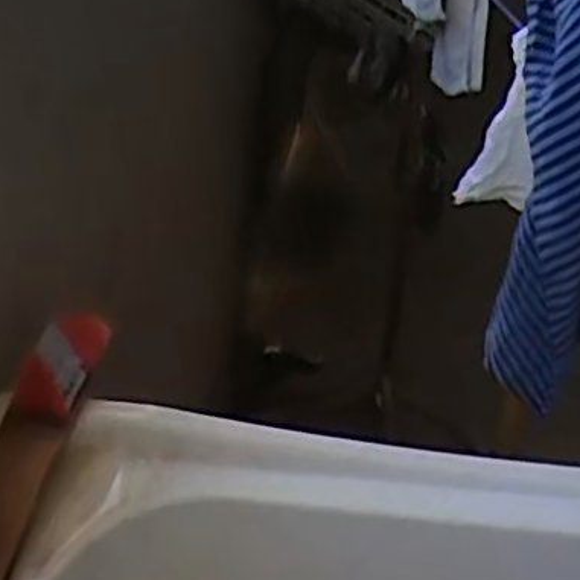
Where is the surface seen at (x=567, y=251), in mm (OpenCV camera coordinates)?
(158, -22, 544)

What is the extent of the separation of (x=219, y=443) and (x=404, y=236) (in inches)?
48.34

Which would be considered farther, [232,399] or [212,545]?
[232,399]

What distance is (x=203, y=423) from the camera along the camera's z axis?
588 millimetres

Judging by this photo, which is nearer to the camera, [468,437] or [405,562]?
[405,562]

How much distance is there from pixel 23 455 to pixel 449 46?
81.3 centimetres

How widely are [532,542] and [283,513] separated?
14.6cm

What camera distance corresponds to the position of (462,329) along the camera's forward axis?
6.170 feet

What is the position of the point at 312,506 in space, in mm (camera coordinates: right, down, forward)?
(13, 128, 558)

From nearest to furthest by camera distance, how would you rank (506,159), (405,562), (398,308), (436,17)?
(405,562)
(506,159)
(436,17)
(398,308)

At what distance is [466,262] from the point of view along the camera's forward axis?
179.4cm

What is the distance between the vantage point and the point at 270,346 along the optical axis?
84.37 inches

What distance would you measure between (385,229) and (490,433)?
0.51m

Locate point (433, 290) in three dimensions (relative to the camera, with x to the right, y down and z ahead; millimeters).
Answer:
(277, 0, 1836)

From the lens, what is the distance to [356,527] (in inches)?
22.07

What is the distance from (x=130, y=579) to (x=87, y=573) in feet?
0.09

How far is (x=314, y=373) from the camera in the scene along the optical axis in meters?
2.19

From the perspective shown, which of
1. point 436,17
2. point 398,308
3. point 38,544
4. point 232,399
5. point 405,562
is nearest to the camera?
point 38,544

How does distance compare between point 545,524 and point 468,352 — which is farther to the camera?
point 468,352

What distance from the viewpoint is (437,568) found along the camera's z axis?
57.3cm

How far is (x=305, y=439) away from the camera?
0.59m

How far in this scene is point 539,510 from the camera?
1.835ft

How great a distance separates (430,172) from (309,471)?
46.32 inches
